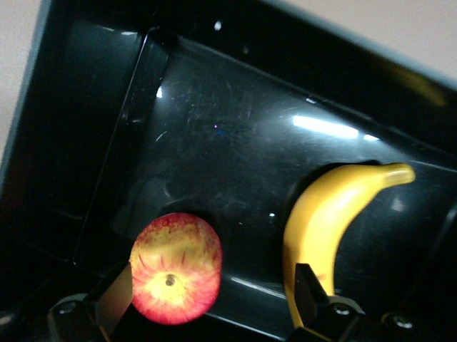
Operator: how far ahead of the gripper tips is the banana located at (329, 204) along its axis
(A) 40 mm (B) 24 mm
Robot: (A)
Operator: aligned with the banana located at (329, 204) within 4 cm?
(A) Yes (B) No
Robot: (B)
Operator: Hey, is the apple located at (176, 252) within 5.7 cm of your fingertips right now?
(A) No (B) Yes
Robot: (B)
